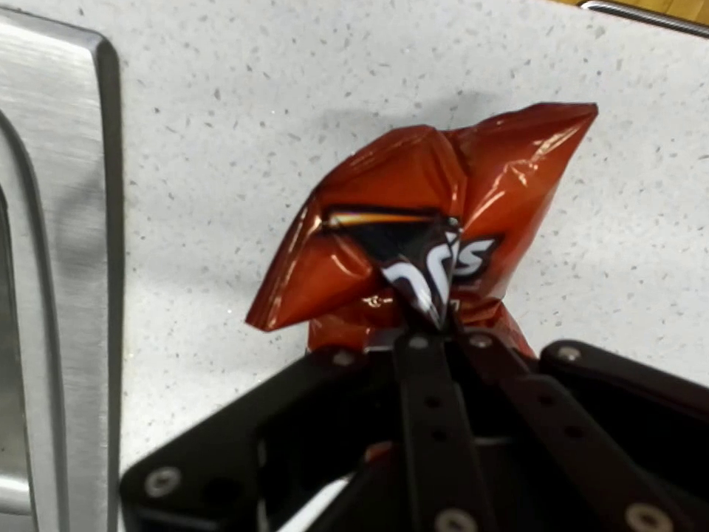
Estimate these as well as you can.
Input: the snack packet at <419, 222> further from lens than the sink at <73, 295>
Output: no
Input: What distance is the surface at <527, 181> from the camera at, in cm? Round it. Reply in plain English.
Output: The surface at <527, 181> has a depth from the camera of 14 cm.
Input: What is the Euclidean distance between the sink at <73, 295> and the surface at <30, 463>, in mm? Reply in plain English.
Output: The distance separating the sink at <73, 295> and the surface at <30, 463> is roughly 134 mm.
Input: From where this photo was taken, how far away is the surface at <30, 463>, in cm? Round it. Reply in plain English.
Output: Seen from the camera, the surface at <30, 463> lies at a depth of 30 cm.
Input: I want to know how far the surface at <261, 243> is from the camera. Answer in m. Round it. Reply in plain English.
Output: The surface at <261, 243> sits 0.23 m from the camera.
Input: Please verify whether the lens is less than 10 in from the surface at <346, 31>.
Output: yes
